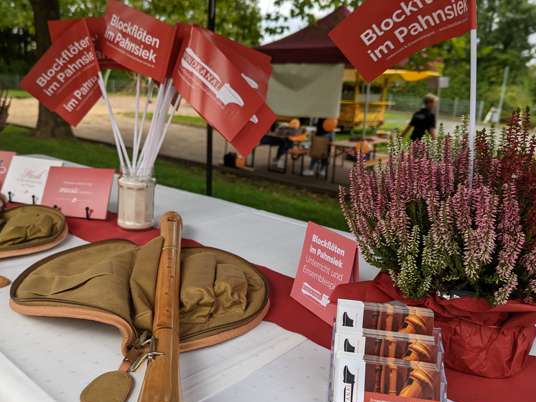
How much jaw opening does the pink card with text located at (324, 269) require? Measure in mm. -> Probably around 72 millimetres.
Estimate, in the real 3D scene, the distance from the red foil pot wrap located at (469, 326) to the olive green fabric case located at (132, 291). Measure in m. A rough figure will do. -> 0.36 metres
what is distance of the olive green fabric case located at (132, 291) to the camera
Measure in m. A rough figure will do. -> I'd say 0.72 metres.
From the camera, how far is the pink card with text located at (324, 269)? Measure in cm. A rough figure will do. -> The camera is 78 centimetres from the pink card with text located at (324, 269).
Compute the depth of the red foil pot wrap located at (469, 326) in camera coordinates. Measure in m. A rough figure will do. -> Approximately 0.62 metres.
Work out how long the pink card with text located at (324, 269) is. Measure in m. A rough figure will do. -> It's 0.10 metres long.
